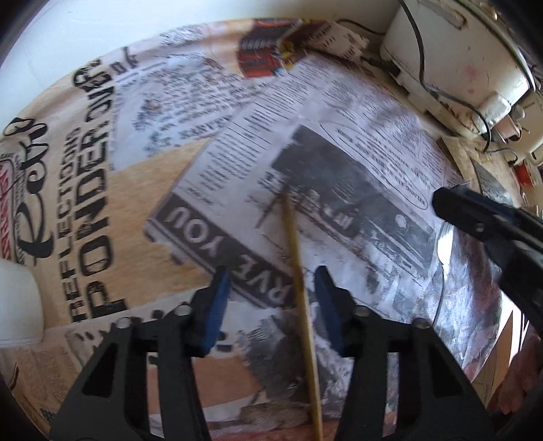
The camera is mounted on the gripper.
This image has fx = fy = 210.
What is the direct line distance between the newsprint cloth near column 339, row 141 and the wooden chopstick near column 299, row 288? 13 cm.
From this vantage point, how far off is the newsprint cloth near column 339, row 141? 17 cm.
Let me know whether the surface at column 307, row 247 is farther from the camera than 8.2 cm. Yes.
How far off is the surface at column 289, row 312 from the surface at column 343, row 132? 16 cm.
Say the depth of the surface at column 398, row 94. 23 cm.
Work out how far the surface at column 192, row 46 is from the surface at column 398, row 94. 29 cm.
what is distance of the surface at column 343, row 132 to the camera 18 cm.
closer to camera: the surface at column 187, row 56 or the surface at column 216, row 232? The surface at column 216, row 232.
